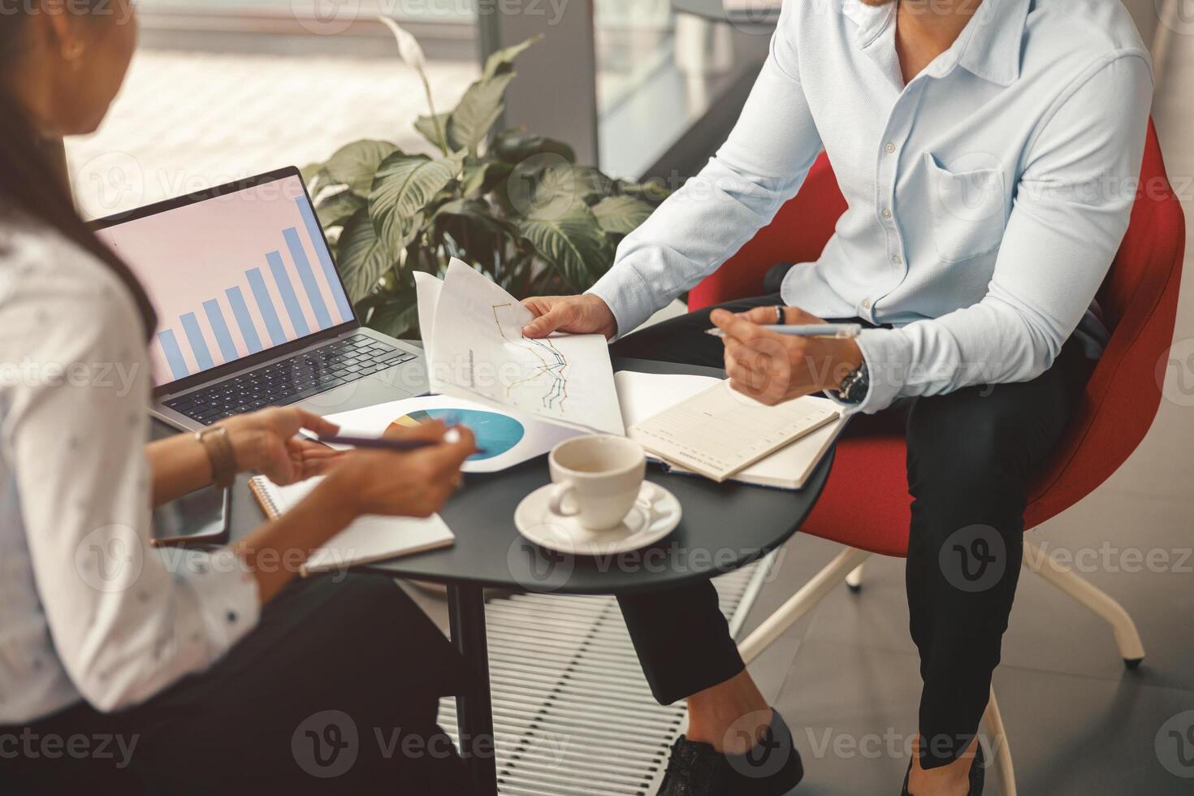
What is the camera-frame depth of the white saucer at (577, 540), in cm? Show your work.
Opposite edges: (513, 520), (682, 514)
Actual size across the line of sight ≈ 16.8 cm
Size in pixels = √((682 - 513)² + (520 - 514)²) = 169 px
Focal length ≈ 1120 px
Depth = focal length · actual size / size in pixels = 1120 · 16.8 / 169 = 111.3 cm
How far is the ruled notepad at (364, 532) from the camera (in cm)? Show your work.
Opposite edges: (266, 517), (444, 521)
Actual size across the line of sight ≈ 17.6 cm
Size in pixels = √((444 - 266)² + (521 - 517)²) = 178 px
Depth = focal length · actual size / size in pixels = 1120 · 17.6 / 178 = 110.7 cm
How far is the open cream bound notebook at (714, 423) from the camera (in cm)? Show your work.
Opposite edges: (613, 375), (844, 420)
Actual size across the line of sight ≈ 27.6 cm
Size in pixels = √((844 - 613)² + (420 - 375)²) = 235 px
Depth = focal length · actual size / size in pixels = 1120 · 27.6 / 235 = 131.5 cm
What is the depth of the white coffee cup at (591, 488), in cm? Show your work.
Opposite edges: (548, 463), (646, 463)
Actual size across the line of sight ≈ 9.6 cm
Size in pixels = 646 - 548 = 98 px
Depth = focal length · actual size / size in pixels = 1120 · 9.6 / 98 = 109.7 cm
